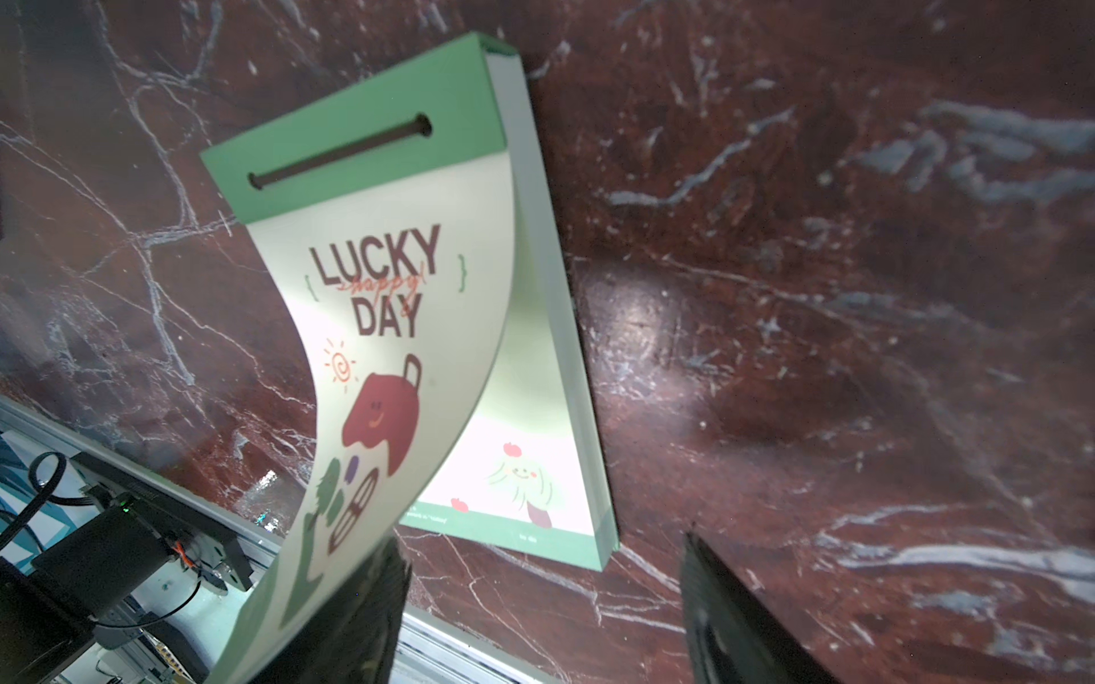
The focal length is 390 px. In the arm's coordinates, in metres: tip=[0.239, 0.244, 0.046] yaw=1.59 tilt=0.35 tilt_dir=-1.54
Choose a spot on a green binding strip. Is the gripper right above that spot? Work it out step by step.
Green binding strip: pixel (439, 86)
Spot straight below the gripper: (569, 480)
Gap right in the image ≈ -0.028 m
Gap up in the image ≈ 0.096 m
Image right, in the arm's axes = (cos(yaw), sin(yaw)) = (cos(1.59), sin(1.59)) = (-0.019, 1.000)
Image up, in the arm's axes = (-sin(yaw), cos(yaw)) = (-1.000, -0.019)
Move = gap right × image right + gap up × image up = -0.028 × (-0.019, 1.000) + 0.096 × (-1.000, -0.019) = (-0.095, -0.030) m
New position = tip + move = (0.239, 0.244) + (-0.095, -0.030) = (0.144, 0.214) m
Distance to move = √((-0.095)² + (-0.030)²) = 0.100 m
Lined up (within 0.02 m)? 0.100 ≥ 0.02, so no
